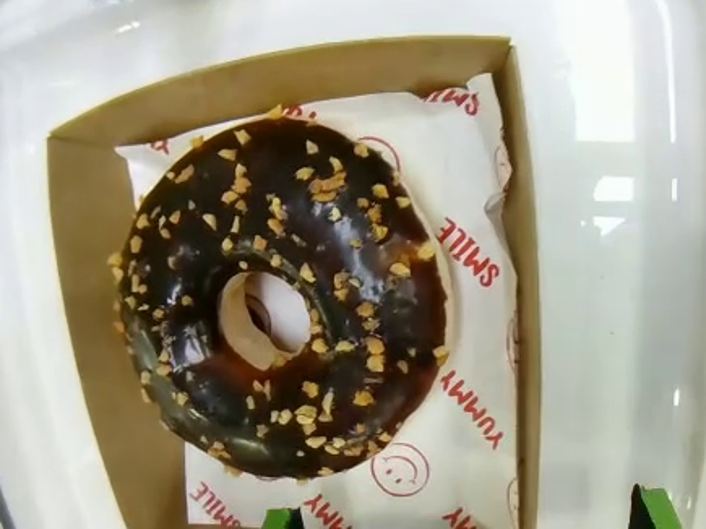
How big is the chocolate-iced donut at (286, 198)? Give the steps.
Actual size ≈ 8.8 cm
Edges: (225, 131), (342, 470)
Size in the image = √((342 − 225)² + (470 − 131)²) = 359 px
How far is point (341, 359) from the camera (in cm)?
13.0
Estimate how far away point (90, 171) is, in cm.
14.8
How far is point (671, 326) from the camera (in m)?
0.143
